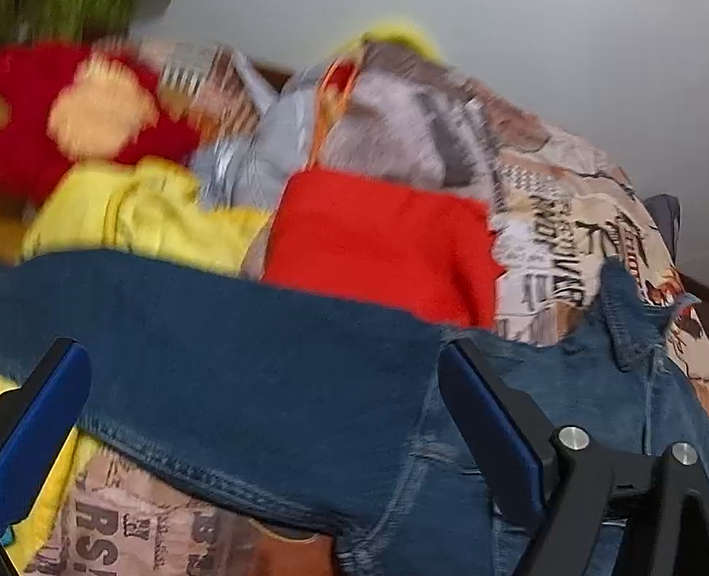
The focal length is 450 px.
How far back from the lens is the spot at pixel (560,119)? Roughly is fine.
roughly 143cm
How far does the spot at pixel (547,163) lie from the point of view of this shot? Roughly is fine.
roughly 76cm
Which object lies further away from the lens, the spot at pixel (14,329) or the spot at pixel (302,48)?
the spot at pixel (302,48)
Please report the distance between the lens and the spot at pixel (4,463). Roughly is fine.
roughly 6cm
Is the spot at pixel (20,51) farther from the camera than the spot at pixel (153,469)? Reply YES or NO.
YES
How far are the spot at pixel (560,119) and the spot at pixel (20,51) from each other? Roughly is fine.
roughly 160cm
